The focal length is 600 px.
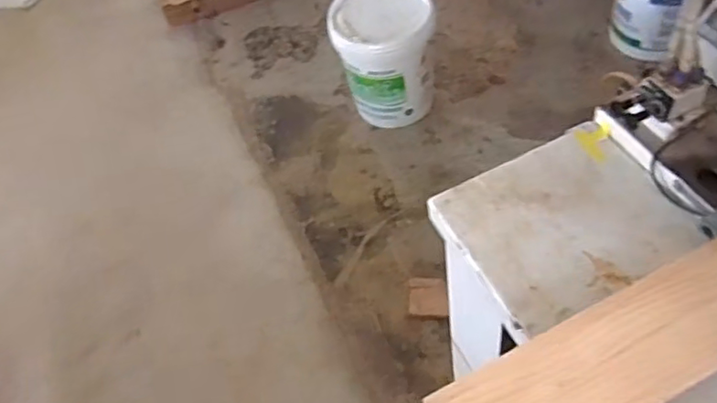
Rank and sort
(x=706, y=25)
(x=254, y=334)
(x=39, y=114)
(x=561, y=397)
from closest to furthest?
(x=561, y=397), (x=706, y=25), (x=254, y=334), (x=39, y=114)

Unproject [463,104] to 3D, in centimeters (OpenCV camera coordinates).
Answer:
(35.0, -32.4, 198.2)

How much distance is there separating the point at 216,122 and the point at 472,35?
969 mm

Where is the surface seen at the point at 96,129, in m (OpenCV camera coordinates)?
(-0.867, -0.241, 2.038)

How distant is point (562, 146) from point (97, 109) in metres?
1.815

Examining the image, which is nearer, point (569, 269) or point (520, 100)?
point (569, 269)

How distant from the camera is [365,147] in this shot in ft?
6.239

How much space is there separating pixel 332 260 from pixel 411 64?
59.3 centimetres

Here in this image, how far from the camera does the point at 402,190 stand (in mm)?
1899

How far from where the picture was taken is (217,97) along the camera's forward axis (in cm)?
205.3

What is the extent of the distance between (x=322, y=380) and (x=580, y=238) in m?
0.909

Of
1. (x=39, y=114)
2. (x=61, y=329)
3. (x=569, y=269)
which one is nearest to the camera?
(x=569, y=269)

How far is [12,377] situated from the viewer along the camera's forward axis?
1.516m

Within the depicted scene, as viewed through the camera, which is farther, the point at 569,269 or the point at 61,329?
the point at 61,329

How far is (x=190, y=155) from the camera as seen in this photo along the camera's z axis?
1.845 metres

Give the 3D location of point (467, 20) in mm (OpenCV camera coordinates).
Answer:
(412, -682, 2229)

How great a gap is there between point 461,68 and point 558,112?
34.5 cm

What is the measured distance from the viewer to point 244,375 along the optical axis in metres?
1.401

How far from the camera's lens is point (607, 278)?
24.47 inches

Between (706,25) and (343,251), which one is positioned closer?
(706,25)

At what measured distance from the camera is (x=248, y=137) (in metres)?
1.923

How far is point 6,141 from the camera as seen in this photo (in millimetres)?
2030

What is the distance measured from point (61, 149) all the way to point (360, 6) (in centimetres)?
106.8
